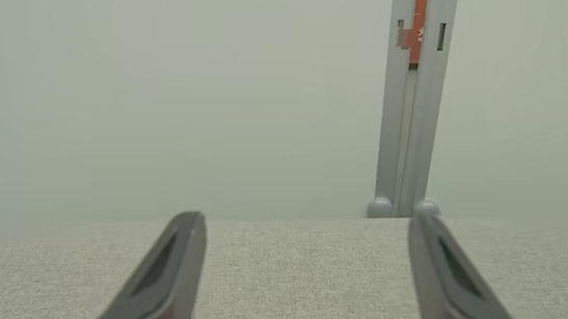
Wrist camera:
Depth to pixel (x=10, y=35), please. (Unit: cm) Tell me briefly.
Pixel (x=10, y=35) sits 67.4 cm from the camera.
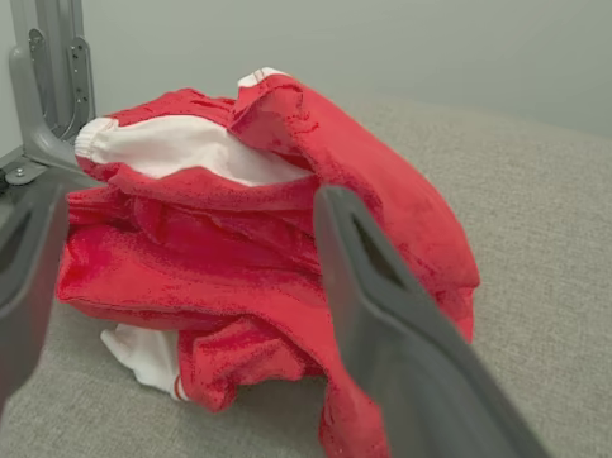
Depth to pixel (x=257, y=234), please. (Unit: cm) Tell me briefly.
Pixel (x=257, y=234) sits 24.6 cm from the camera.
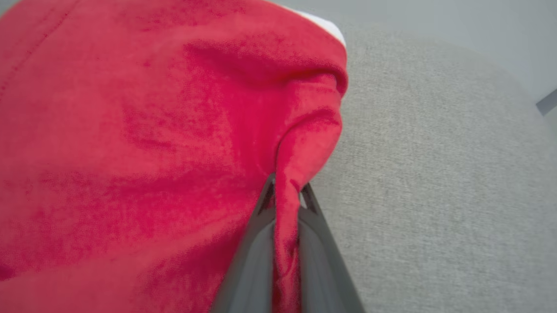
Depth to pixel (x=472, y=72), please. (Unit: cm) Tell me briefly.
Pixel (x=472, y=72) sits 24.0 cm from the camera.
